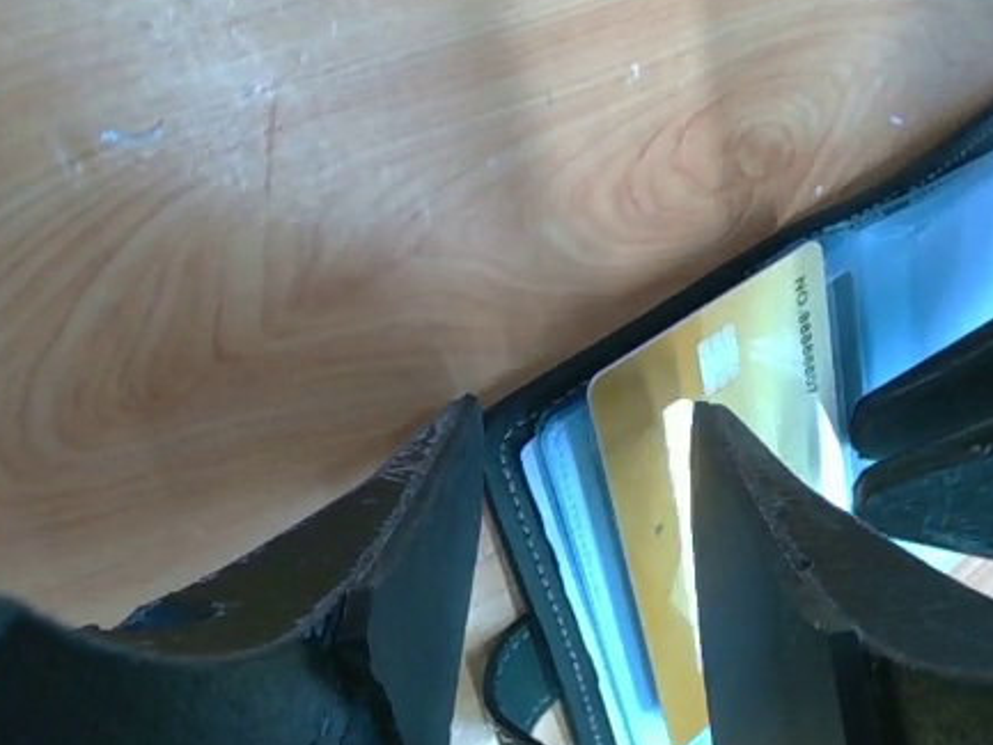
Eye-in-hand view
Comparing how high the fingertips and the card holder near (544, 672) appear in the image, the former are higher.
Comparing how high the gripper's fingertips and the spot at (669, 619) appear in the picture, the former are higher.
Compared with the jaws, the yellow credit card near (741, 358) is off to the right.
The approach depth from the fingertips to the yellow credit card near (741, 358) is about 23 millimeters.
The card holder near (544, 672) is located 54 millimeters from the end effector's fingertips.
